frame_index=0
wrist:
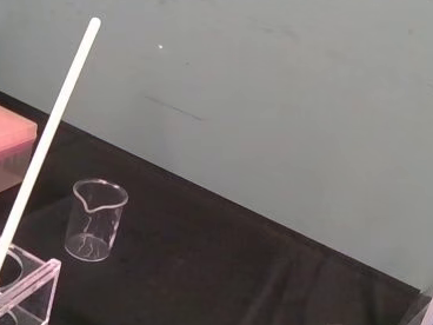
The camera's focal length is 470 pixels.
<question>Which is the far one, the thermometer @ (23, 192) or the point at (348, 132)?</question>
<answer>point at (348, 132)</answer>
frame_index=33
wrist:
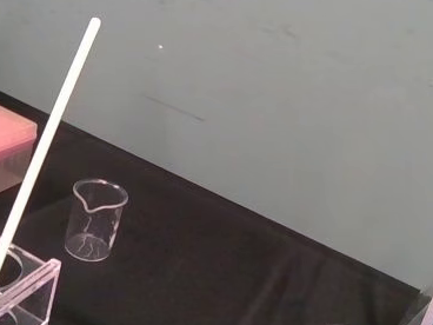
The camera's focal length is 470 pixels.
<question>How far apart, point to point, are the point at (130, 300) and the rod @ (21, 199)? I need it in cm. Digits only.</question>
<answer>12.9</answer>
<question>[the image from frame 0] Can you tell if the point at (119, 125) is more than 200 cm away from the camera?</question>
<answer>No</answer>
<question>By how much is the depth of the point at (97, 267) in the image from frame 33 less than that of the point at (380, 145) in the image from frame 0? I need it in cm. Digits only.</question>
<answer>37.4</answer>
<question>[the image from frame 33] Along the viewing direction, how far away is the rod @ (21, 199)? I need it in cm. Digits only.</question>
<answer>21.9</answer>
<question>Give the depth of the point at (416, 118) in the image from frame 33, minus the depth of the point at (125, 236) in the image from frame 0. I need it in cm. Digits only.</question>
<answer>30.3</answer>
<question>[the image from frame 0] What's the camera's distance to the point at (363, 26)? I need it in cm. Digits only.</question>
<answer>66.7</answer>
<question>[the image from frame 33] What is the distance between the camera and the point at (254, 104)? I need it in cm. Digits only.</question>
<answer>74.8</answer>
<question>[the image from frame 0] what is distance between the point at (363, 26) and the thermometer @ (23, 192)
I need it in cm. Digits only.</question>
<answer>57.8</answer>
